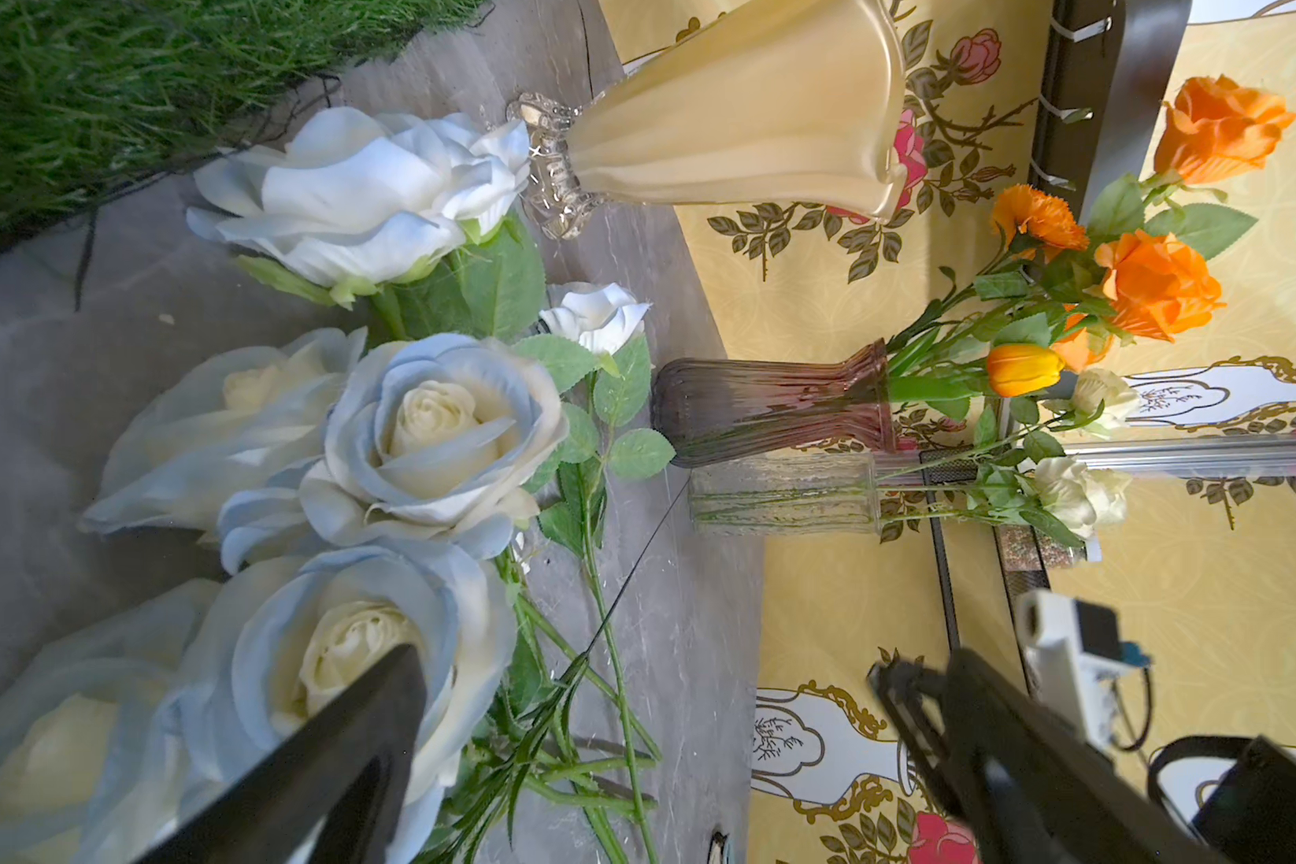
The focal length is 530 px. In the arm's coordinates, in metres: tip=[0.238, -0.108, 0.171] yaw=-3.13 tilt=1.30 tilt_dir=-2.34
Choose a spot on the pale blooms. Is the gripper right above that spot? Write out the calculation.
Pale blooms: pixel (371, 639)
Where the gripper would land: (253, 637)
Error right in the image: about 0.016 m
Error up in the image: about -0.001 m
Image right, in the arm's axes = (cos(yaw), sin(yaw)) = (cos(-3.13), sin(-3.13)) = (-1.000, -0.012)
Image up, in the arm's axes = (-sin(yaw), cos(yaw)) = (0.012, -1.000)
Move = error right * image right + error up * image up = 0.016 * (-1.000, -0.012) + (-0.001) * (0.012, -1.000) = (-0.016, 0.001) m
Goal = tip + move = (0.238, -0.108) + (-0.016, 0.001) = (0.222, -0.107) m
Distance to move = sqrt((-0.016)^2 + 0.001^2) = 0.016 m
Lined up (within 0.02 m)? 0.016 < 0.02, so yes
